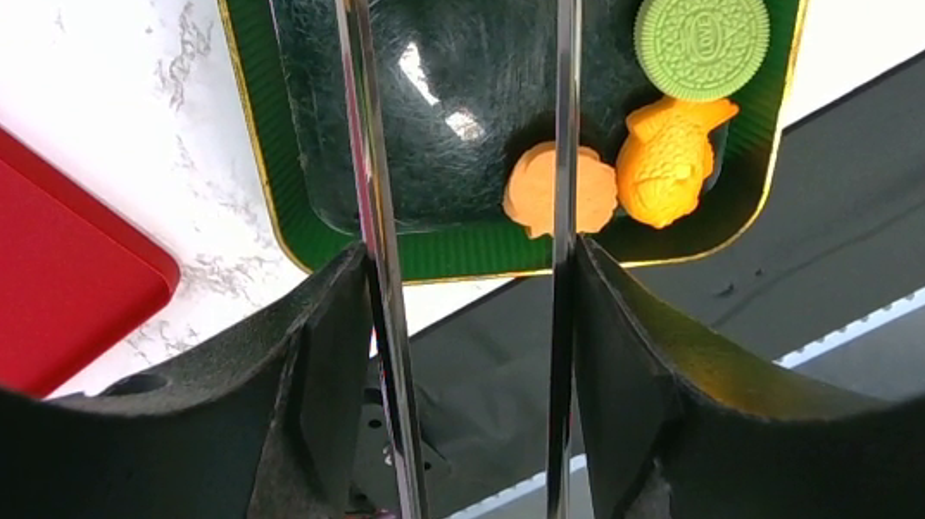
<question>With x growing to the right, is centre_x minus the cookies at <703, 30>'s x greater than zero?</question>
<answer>no</answer>
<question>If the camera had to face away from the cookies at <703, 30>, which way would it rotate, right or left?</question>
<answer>left</answer>
